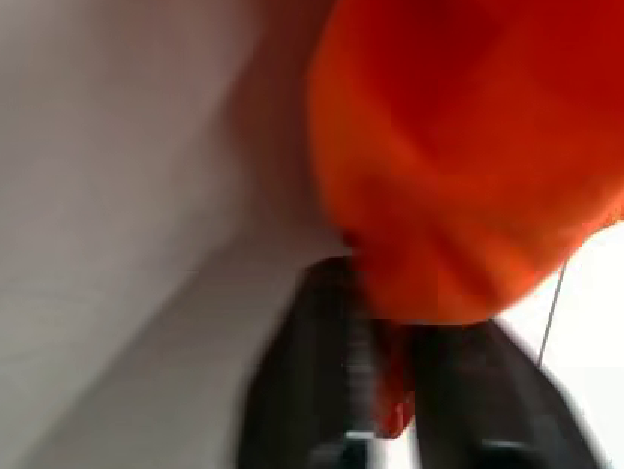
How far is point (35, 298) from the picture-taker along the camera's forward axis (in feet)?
0.240

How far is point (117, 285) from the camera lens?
0.255ft

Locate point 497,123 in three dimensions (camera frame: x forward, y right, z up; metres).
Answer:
(0.060, 0.019, 0.011)

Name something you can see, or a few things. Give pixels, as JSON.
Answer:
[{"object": "cloth", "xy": [537, 84]}]

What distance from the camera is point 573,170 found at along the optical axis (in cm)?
5.8

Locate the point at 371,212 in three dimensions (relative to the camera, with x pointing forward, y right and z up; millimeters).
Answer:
(66, 7, 3)

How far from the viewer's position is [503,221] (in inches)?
2.37

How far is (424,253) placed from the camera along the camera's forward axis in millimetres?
63

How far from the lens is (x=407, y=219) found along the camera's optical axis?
0.063 m

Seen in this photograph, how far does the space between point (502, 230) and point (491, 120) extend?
0.037 feet

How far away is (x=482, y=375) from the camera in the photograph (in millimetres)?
62

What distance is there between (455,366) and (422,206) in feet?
0.057

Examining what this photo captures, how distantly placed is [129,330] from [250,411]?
0.084ft

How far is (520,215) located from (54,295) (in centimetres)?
5.6

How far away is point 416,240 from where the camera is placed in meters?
0.063
